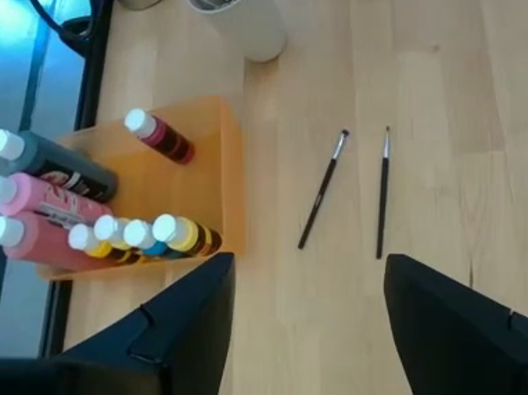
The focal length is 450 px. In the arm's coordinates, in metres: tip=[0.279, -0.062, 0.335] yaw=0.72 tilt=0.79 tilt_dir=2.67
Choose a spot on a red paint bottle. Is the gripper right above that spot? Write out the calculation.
Red paint bottle: at (144, 125)
Going straight down, the gripper lands at: (413, 343)
Offset right in the picture ≈ -0.248 m
Offset up in the picture ≈ 0.225 m
Picture right, in the arm's axes = (cos(yaw), sin(yaw)) = (cos(0.72), sin(0.72)) = (0.752, 0.659)
Picture up, in the arm's axes = (-sin(yaw), cos(yaw)) = (-0.659, 0.752)
Move = offset right × picture right + offset up × picture up = -0.248 × (0.752, 0.659) + 0.225 × (-0.659, 0.752) = (-0.335, 0.006) m
New position = tip + move = (0.279, -0.062) + (-0.335, 0.006) = (-0.056, -0.056) m
Distance to move = √((-0.335)² + 0.006²) = 0.335 m
Lined up (within 0.02 m)? 0.335 ≥ 0.02, so no
